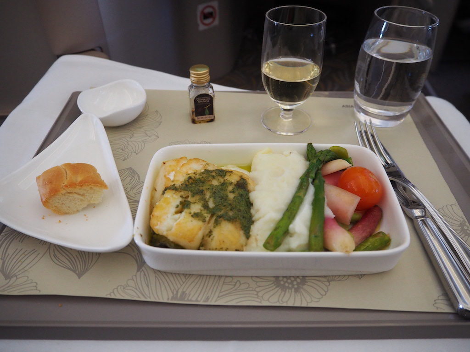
At its longest, the white rectangular serving dish measures roughly 18.7cm.
The nearer to the camera, of the water glass at (393, 63) and the white rectangular serving dish, is the white rectangular serving dish.
Measured along its longest side, the wine glass at (291, 64) is about 12.0cm.
The width of the wine glass at (291, 64) is 5.6cm.
The mashed potato is roughly 5.6cm across.
The breadth of the water glass at (393, 63) is about 6.8cm.
For the wine glass at (291, 64) versus the asparagus spear at (298, 195), closer to the camera is the asparagus spear.
In the real scene, the water glass at (393, 63) and the wine glass at (291, 64) are separated by 9.3cm, point to point.
